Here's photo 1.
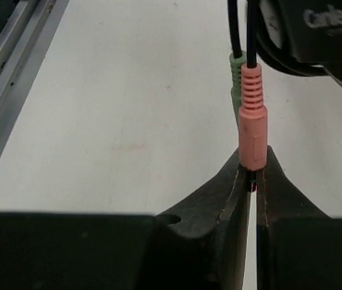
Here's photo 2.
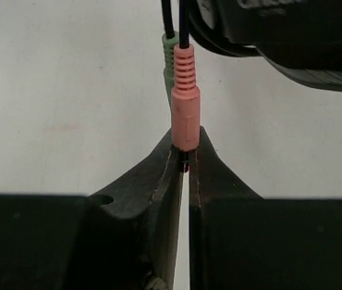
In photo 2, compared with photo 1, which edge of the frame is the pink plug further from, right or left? right
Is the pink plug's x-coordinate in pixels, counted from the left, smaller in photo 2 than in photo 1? yes
